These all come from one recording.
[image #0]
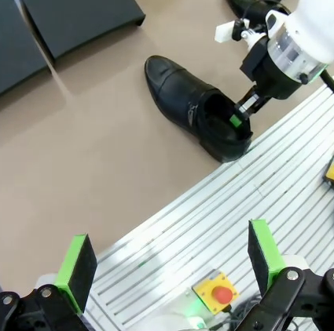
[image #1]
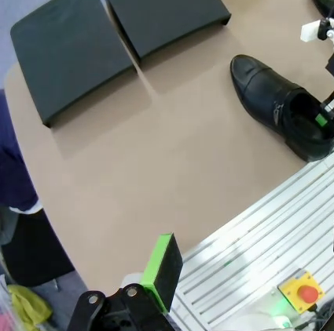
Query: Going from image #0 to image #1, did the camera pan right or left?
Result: Left
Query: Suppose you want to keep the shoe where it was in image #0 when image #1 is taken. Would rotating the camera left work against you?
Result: Yes
